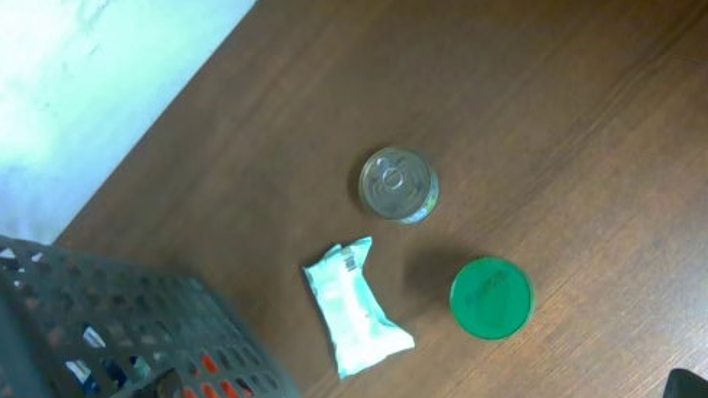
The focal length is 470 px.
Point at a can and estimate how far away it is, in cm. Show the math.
Location: (399, 185)
Edge pixels: (361, 172), (438, 198)
Apparent size = √((438 - 361)² + (198 - 172)²) = 81 px
Physical size ≈ 8.1 cm
Depth = focal length · physical size / apparent size = 470 · 8.1 / 81 = 47.0 cm
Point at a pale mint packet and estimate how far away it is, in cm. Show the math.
Location: (367, 337)
Edge pixels: (330, 249), (378, 361)
Apparent size = √((378 - 330)² + (361 - 249)²) = 122 px
Physical size ≈ 12.0 cm
Depth = focal length · physical size / apparent size = 470 · 12.0 / 122 = 46.2 cm
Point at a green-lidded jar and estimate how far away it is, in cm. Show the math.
Location: (493, 297)
Edge pixels: (451, 298), (533, 298)
Apparent size = 533 - 451 = 82 px
Physical size ≈ 6.5 cm
Depth = focal length · physical size / apparent size = 470 · 6.5 / 82 = 37.3 cm
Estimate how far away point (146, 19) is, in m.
0.502
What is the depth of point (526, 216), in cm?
45.8
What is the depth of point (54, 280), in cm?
33.1
